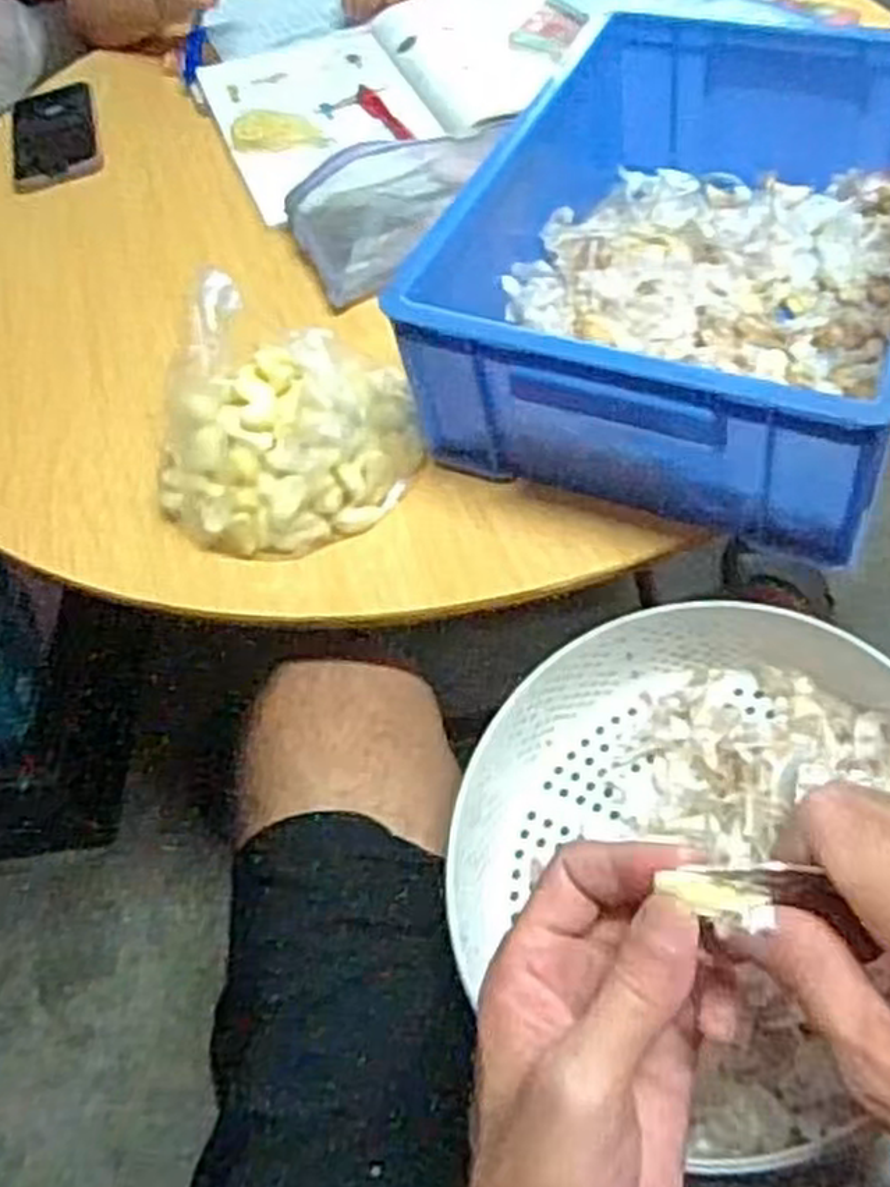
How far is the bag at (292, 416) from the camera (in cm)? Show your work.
Edges: (227, 274), (229, 557)
Physical size parallel to the image plane ≈ 16.2 cm
Size in pixels = √((229 − 227)² + (557 − 274)²) = 283 px
Focal length ≈ 1020 px
Depth = focal length × physical size ÷ size in pixels = 1020 × 16.2 ÷ 283 = 58.4 cm
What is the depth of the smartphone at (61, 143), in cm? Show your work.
Edges: (54, 88), (54, 185)
Physical size parallel to the image plane ≈ 8.9 cm
Size in pixels = 185 − 88 = 97 px
Depth = focal length × physical size ÷ size in pixels = 1020 × 8.9 ÷ 97 = 93.6 cm
